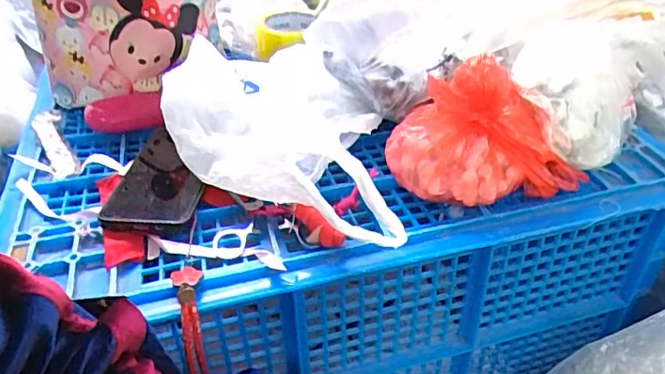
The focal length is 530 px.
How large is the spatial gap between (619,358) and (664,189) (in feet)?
0.53

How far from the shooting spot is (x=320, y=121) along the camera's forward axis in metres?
0.51

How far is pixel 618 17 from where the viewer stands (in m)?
0.52

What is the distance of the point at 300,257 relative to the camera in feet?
1.39

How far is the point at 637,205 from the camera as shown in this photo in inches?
18.74

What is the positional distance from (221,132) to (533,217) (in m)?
0.30

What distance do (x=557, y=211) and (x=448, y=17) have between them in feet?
0.67

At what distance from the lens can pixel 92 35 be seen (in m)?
0.59

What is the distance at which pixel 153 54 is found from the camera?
1.940 ft

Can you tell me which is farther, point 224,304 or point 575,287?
point 575,287

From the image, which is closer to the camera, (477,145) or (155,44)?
(477,145)

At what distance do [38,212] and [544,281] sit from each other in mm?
484

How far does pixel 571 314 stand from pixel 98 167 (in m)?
0.51

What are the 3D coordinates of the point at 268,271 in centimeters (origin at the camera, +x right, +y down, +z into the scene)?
(-5.1, 6.7, 41.6)

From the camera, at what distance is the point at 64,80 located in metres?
0.62

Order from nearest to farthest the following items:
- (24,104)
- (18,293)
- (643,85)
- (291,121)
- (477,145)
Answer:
(18,293) → (477,145) → (291,121) → (643,85) → (24,104)

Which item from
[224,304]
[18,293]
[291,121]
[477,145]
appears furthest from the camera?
[291,121]

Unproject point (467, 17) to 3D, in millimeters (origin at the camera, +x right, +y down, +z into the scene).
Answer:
(126, -159, 493)

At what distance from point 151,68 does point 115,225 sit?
0.774 feet

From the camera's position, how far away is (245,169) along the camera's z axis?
1.497 ft

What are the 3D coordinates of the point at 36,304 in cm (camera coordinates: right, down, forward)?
(-16.3, 6.5, 28.9)

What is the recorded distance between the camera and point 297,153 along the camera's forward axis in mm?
434

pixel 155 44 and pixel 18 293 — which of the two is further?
pixel 155 44
